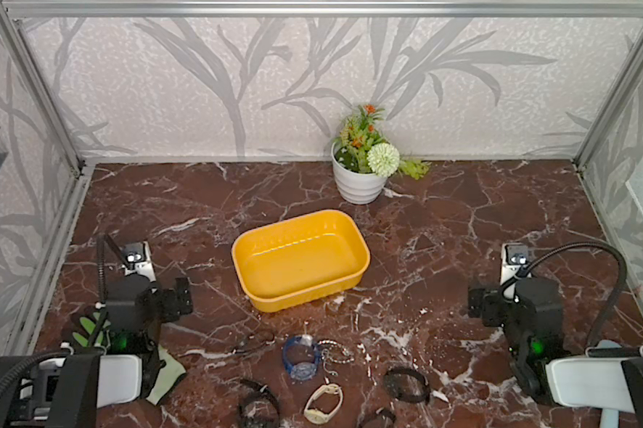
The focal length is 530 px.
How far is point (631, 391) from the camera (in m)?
0.511
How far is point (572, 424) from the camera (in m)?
0.862
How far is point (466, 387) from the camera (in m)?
0.895
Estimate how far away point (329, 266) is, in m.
1.041
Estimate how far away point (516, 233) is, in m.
1.107
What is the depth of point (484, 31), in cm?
103.2
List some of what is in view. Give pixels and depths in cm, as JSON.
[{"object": "silver chain watch", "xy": [337, 353], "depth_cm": 92.8}, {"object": "beige strap watch", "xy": [326, 397], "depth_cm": 88.3}, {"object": "thin dark strap watch", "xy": [378, 424], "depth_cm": 85.6}, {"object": "black chunky watch", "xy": [257, 411], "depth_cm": 87.0}, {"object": "blue translucent watch", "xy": [300, 371], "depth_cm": 89.0}]
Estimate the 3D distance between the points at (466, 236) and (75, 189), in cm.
87.5
